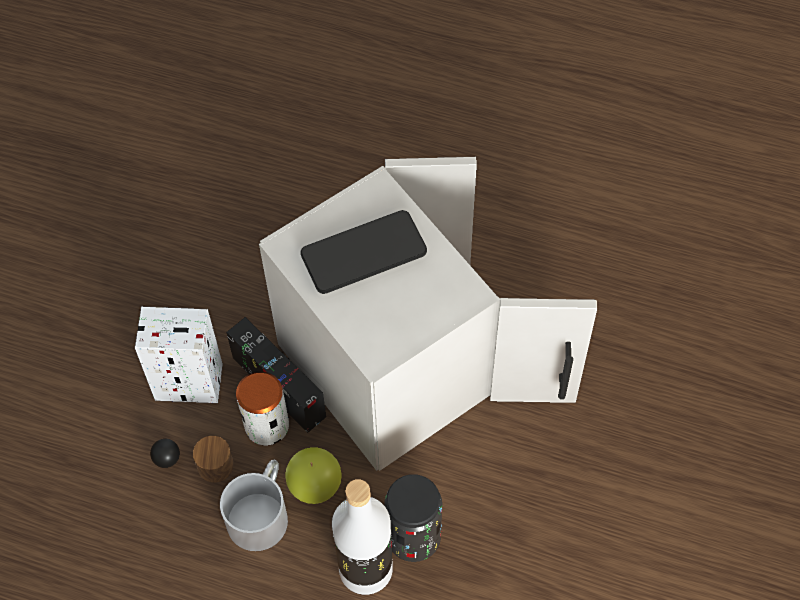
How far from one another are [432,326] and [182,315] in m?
0.381

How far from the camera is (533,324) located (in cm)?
192.1

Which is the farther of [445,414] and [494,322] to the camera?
[445,414]

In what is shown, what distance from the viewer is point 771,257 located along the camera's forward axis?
225.6 centimetres

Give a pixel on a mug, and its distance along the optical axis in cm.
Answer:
[255,509], 206.0 cm

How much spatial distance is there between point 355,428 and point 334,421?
83 mm

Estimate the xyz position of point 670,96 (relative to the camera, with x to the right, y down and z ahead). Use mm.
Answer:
(456, -343, 2409)

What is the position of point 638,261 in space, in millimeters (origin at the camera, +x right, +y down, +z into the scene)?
(376, -61, 2256)

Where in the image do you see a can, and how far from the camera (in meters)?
[262,408], 2.007 meters

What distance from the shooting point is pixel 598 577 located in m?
2.009

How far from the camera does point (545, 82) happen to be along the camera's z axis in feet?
7.961

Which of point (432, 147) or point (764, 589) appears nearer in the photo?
point (764, 589)

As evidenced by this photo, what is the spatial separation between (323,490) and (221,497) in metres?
0.143

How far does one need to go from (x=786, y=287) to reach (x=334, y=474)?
77.3cm

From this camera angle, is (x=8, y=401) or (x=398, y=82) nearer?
(x=8, y=401)

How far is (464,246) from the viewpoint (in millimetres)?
2183

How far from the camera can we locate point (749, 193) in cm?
231.4

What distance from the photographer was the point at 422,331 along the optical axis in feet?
6.115

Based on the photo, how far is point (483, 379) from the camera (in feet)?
6.813
